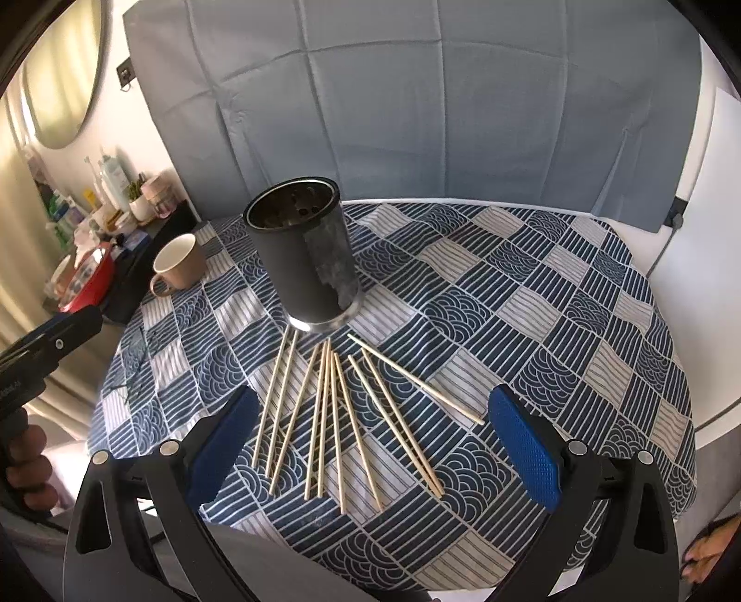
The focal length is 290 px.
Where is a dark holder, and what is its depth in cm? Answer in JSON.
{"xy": [304, 245], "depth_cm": 26.8}
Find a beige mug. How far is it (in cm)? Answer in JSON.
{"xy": [178, 264], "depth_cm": 40.5}
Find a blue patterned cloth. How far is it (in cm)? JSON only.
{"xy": [480, 297], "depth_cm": 37.4}
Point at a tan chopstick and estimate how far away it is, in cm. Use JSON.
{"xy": [420, 469], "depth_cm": 25.0}
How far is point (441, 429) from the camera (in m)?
0.28
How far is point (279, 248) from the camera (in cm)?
26.6
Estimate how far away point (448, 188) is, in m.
0.49
